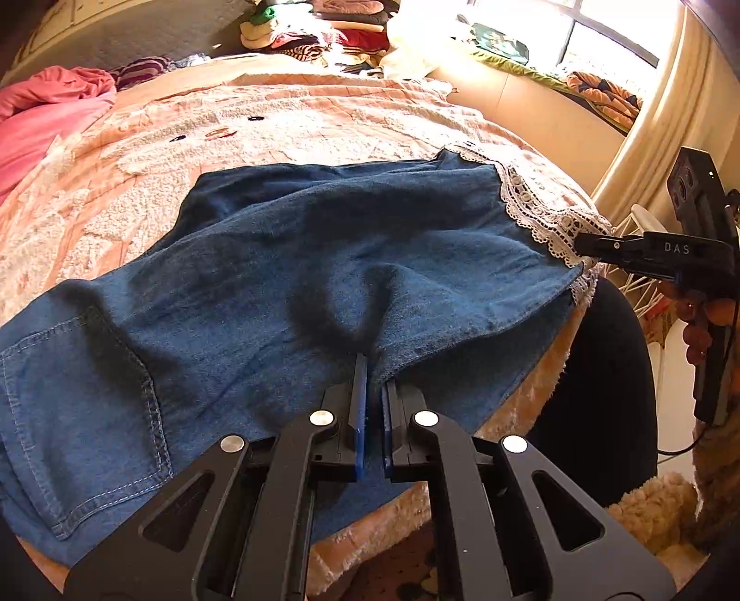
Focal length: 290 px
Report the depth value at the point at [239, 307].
about 12.7 cm

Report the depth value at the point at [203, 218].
about 15.1 cm

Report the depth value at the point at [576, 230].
about 19.2 cm

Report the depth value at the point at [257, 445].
about 7.0 cm

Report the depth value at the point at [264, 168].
about 17.4 cm

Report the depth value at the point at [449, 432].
about 7.0 cm

